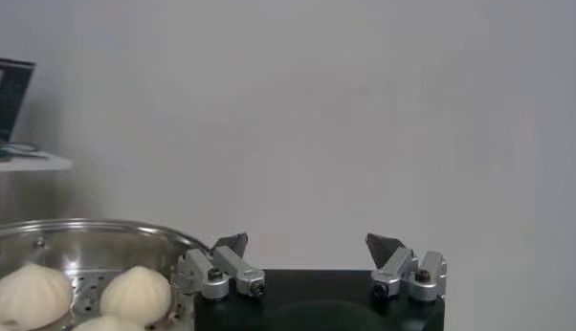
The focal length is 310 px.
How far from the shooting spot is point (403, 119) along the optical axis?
44.7cm

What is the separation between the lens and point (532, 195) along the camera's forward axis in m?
0.36

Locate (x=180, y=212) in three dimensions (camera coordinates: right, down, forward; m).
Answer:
(-0.245, 0.108, 0.717)

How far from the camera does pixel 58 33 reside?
106.1 centimetres

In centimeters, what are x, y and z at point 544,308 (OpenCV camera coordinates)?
(29.8, 16.6, 35.4)

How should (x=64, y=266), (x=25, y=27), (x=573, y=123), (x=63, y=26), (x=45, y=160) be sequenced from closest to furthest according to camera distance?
(x=573, y=123) < (x=64, y=266) < (x=45, y=160) < (x=63, y=26) < (x=25, y=27)

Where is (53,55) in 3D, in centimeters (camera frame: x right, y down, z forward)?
(-80.9, -37.7, 108.5)

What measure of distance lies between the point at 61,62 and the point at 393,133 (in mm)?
1126

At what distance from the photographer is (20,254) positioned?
0.39 metres

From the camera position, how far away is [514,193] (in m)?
0.37

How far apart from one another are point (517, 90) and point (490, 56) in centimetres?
5.4

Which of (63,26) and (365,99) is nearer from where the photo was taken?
(365,99)

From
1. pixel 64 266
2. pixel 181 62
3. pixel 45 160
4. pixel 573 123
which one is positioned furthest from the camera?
pixel 45 160

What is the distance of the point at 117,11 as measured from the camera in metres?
0.86

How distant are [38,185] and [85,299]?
3.294 ft

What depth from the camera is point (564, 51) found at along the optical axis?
0.35 m

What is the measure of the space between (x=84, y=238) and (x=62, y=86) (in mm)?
850

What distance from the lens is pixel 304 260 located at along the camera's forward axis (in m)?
0.54

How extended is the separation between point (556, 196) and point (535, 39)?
18.7cm

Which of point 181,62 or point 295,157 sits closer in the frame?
point 295,157

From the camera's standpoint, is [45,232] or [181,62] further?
[181,62]

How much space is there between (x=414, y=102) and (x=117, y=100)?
779 mm

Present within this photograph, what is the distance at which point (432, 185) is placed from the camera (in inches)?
16.70
